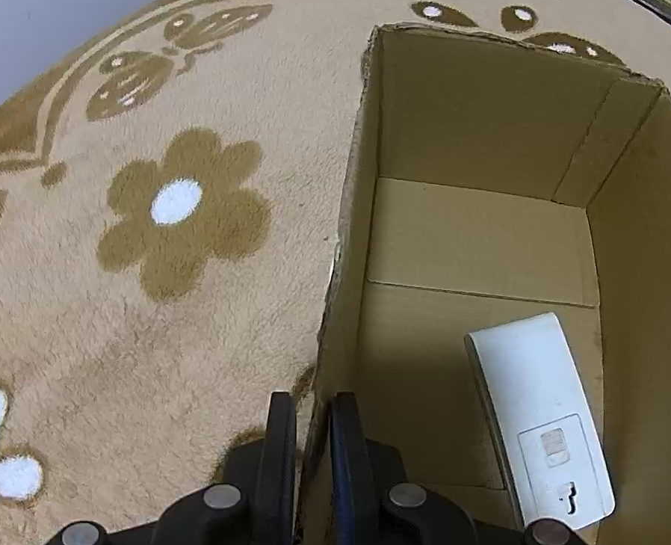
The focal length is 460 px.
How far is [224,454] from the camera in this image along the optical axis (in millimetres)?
201

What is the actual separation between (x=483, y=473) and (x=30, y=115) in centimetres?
46.7

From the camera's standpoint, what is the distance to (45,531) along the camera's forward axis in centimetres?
17.9

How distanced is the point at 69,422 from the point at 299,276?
15.0 centimetres

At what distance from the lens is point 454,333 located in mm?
225

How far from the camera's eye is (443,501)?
7.5 cm

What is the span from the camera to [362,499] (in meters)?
0.08

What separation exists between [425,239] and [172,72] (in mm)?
261

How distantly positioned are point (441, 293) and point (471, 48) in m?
0.12

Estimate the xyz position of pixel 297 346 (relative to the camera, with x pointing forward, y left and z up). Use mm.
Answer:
(225, 19, -36)

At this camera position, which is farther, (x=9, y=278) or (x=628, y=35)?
(x=628, y=35)

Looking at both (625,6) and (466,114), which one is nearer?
(466,114)

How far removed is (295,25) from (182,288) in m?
0.26

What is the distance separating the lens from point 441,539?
0.215ft

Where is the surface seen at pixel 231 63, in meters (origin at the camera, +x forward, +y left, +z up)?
(0.342, 0.083, 0.170)

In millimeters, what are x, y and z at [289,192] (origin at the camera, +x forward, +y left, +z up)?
(270, 27, 47)

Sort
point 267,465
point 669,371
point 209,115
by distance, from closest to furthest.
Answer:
point 267,465 → point 669,371 → point 209,115

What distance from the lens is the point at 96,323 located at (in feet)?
0.78

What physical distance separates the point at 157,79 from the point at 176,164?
0.385 ft

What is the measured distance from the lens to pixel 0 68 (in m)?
0.84

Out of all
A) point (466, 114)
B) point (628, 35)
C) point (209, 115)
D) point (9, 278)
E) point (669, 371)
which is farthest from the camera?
point (628, 35)

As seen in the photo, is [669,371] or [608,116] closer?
[669,371]

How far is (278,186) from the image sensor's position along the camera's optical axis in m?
0.27
